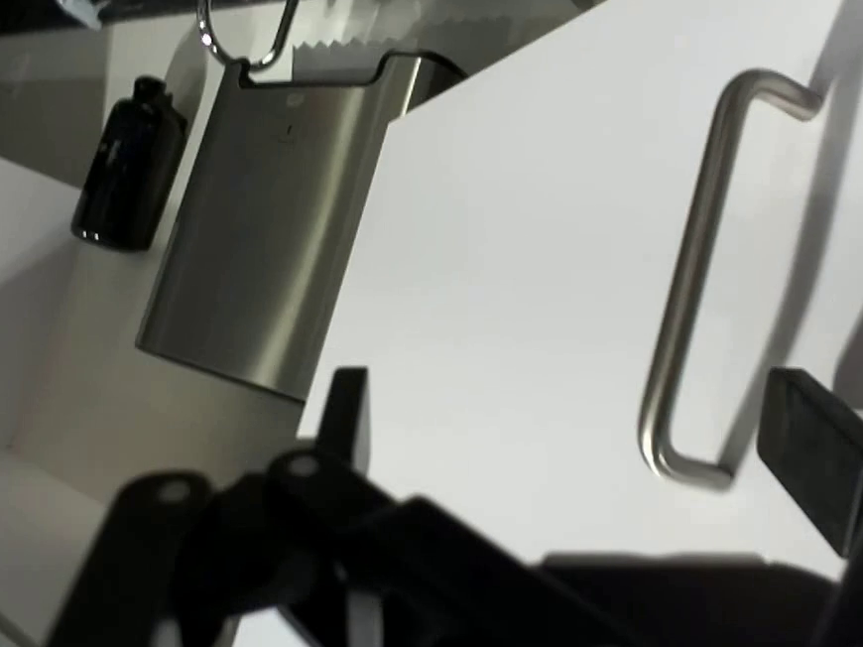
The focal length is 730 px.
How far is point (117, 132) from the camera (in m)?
1.214
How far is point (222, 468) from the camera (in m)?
1.028
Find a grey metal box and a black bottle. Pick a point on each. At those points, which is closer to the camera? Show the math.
Grey metal box: pixel (262, 230), depth: about 81.4 cm
Black bottle: pixel (133, 171), depth: about 121.7 cm
Compare the depths: 81.4 < 121.7
Closer to the camera: grey metal box
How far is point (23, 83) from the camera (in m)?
1.709
